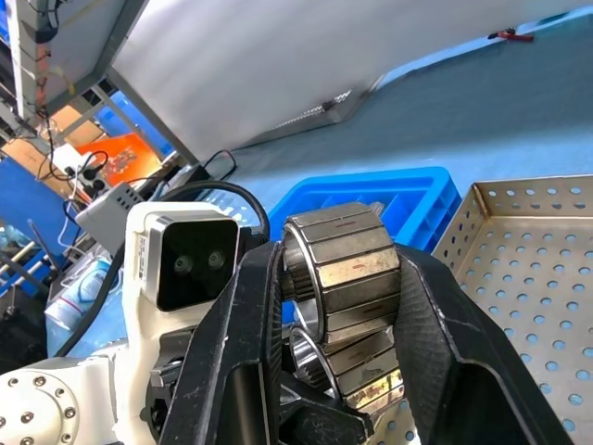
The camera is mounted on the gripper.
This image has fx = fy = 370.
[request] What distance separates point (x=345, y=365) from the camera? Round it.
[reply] roughly 0.10 m
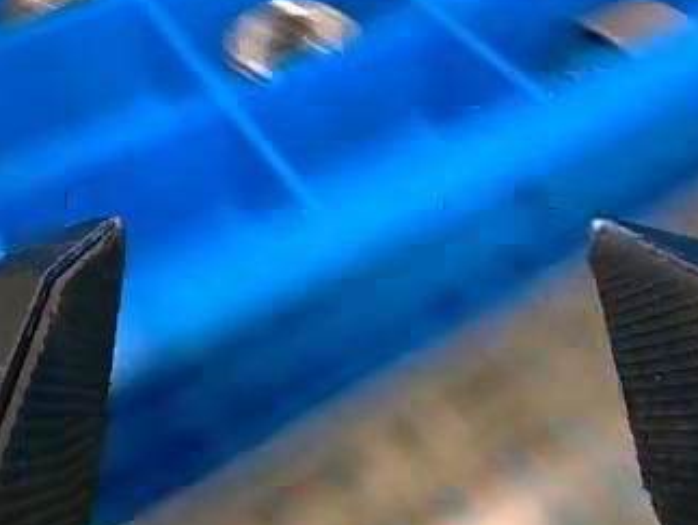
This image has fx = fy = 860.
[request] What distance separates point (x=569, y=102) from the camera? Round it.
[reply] roughly 0.14 m
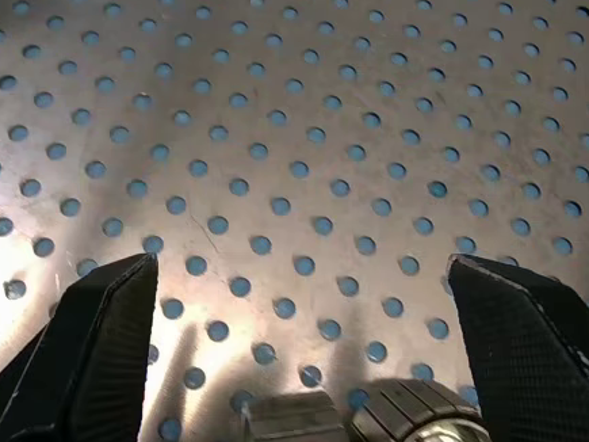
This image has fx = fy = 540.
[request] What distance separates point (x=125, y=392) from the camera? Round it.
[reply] roughly 0.07 m
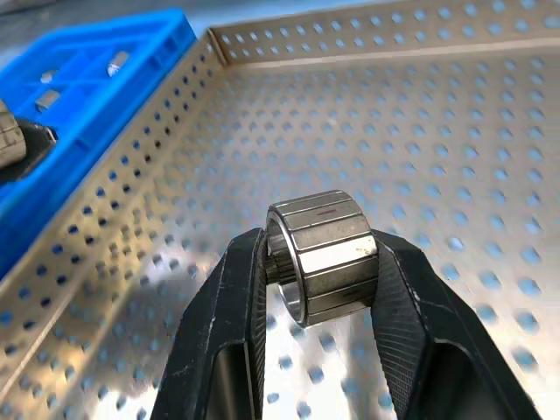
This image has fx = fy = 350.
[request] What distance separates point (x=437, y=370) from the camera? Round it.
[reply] roughly 0.06 m
